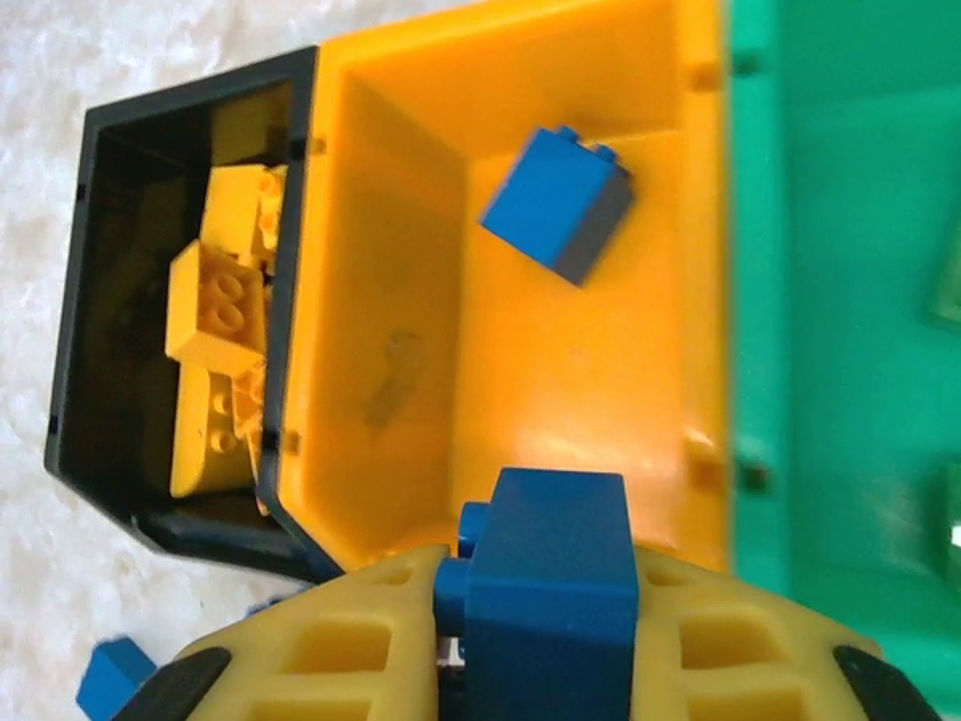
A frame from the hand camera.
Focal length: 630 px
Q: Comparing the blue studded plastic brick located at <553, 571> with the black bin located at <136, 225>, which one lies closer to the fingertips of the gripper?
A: the blue studded plastic brick
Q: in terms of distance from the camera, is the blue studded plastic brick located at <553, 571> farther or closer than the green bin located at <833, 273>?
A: closer
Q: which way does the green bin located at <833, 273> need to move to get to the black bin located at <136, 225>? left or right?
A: left
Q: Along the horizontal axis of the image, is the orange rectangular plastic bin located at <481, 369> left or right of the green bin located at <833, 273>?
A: left
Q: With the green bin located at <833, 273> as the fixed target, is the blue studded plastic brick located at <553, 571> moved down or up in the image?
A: up
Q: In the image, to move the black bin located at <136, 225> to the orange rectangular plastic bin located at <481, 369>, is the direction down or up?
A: down
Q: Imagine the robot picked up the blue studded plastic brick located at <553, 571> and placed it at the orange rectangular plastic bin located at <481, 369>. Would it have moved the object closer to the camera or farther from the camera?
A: farther
